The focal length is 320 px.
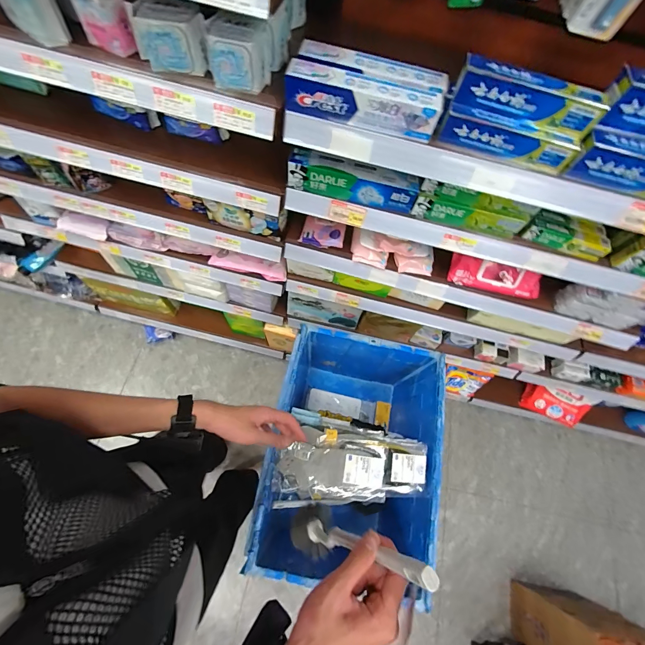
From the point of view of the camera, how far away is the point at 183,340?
1.60 metres

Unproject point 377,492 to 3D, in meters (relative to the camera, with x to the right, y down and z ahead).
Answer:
(0.128, 0.397, 0.747)

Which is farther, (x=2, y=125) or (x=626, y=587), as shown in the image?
(x=626, y=587)

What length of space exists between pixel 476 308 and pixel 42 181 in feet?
3.63

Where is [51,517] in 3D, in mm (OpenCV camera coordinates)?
(-216, 155, 254)

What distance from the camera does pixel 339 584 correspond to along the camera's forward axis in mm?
319

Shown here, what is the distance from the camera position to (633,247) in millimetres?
574

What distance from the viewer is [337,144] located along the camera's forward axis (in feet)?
1.61

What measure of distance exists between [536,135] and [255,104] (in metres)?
0.40

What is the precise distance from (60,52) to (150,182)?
0.22m

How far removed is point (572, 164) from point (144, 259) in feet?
3.42

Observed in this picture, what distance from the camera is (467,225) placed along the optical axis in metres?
0.60

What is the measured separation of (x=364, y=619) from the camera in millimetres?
306

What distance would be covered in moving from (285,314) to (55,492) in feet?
3.06

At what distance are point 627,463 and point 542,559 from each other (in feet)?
2.18

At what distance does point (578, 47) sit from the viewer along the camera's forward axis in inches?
22.15

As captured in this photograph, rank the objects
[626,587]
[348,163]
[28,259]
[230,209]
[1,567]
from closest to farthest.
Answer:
1. [1,567]
2. [348,163]
3. [230,209]
4. [28,259]
5. [626,587]

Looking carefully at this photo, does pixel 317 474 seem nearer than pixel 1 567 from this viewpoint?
No

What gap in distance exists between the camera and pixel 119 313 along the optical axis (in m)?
1.45

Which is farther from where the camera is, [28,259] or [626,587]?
[626,587]

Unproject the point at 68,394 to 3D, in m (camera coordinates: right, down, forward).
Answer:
(-0.343, 0.097, 0.432)

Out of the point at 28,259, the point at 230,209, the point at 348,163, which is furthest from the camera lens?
the point at 28,259

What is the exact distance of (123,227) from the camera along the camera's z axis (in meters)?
0.92
